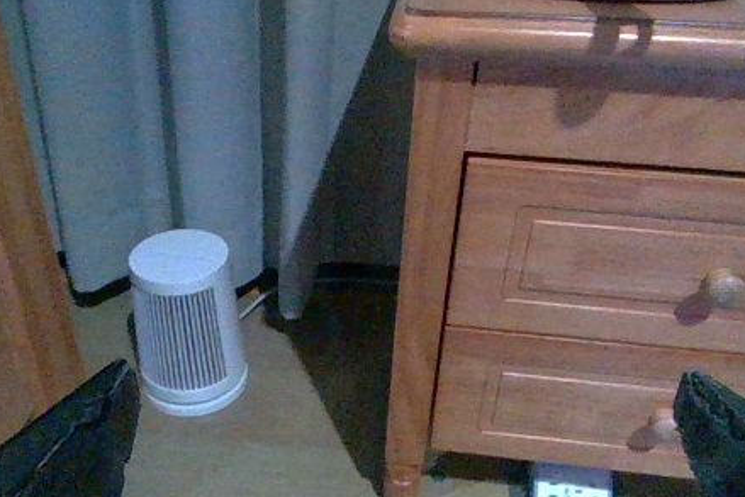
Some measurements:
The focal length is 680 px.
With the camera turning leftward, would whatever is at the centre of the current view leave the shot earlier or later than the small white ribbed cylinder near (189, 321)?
earlier

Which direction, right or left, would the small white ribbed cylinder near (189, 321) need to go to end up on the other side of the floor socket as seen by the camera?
right

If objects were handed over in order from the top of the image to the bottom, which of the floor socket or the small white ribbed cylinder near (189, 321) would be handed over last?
the floor socket

